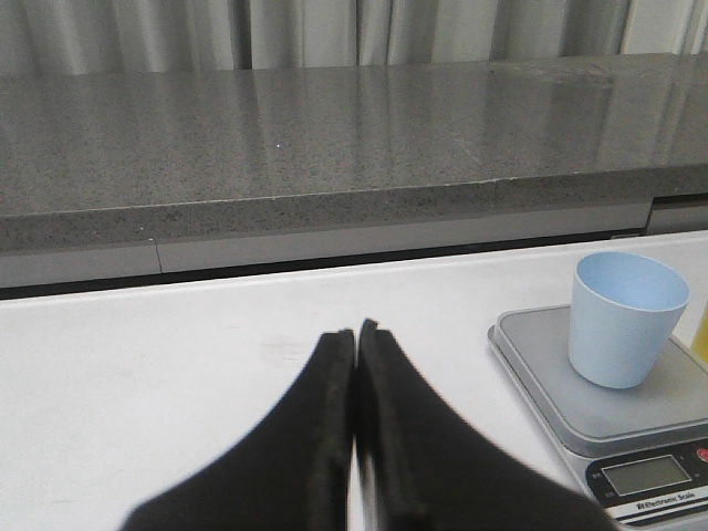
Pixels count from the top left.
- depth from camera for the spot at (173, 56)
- 1.101 m
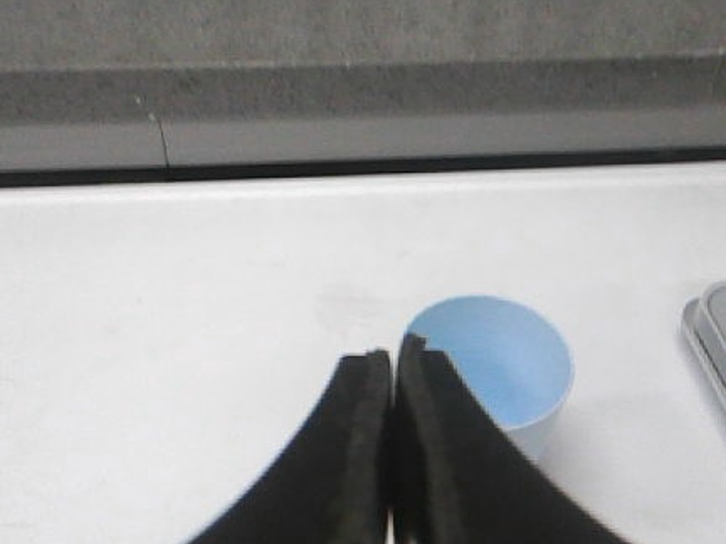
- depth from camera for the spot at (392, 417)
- 0.117 m
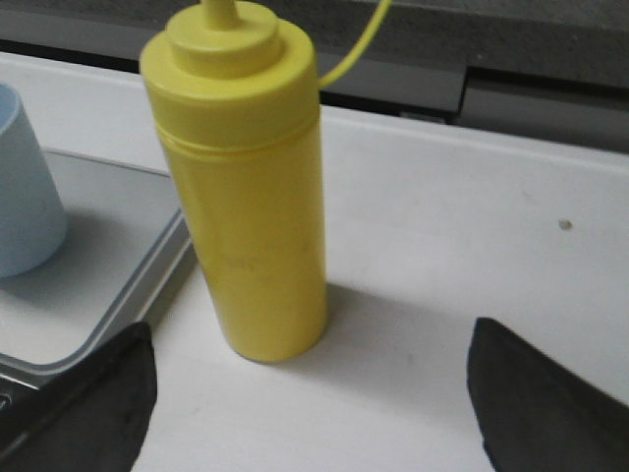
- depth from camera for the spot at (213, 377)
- 0.259 m
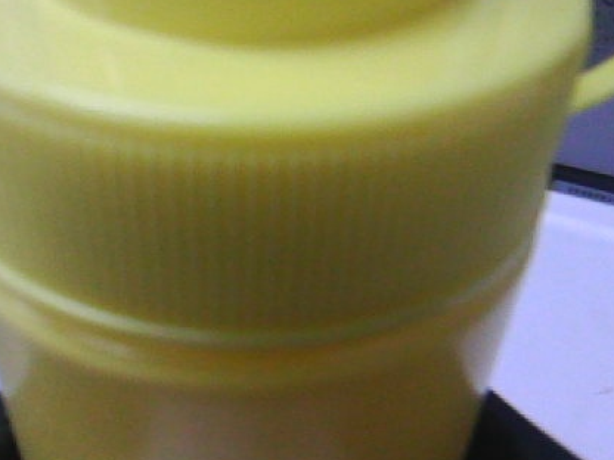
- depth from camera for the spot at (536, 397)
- 0.237 m
